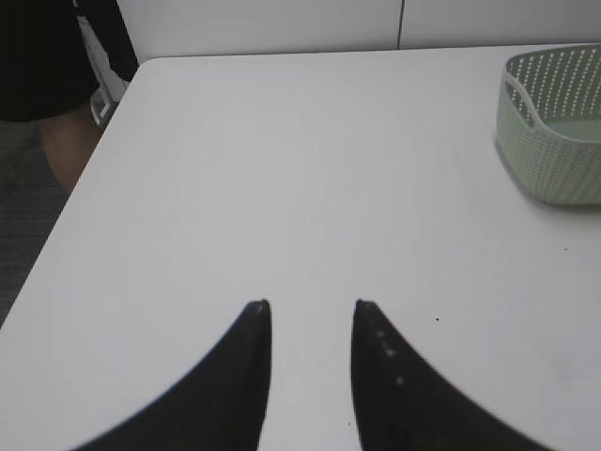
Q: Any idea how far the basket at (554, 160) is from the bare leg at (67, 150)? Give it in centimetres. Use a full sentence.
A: Taking depth into account, the basket at (554, 160) and the bare leg at (67, 150) are 95.0cm apart.
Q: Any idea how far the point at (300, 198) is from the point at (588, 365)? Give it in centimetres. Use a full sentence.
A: Taking depth into account, the point at (300, 198) and the point at (588, 365) are 27.7cm apart.
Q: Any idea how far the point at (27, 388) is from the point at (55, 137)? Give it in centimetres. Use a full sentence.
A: Taking depth into account, the point at (27, 388) and the point at (55, 137) are 75.8cm apart.
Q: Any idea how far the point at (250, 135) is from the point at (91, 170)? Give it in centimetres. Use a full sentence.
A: Taking depth into account, the point at (250, 135) and the point at (91, 170) are 18.2cm apart.
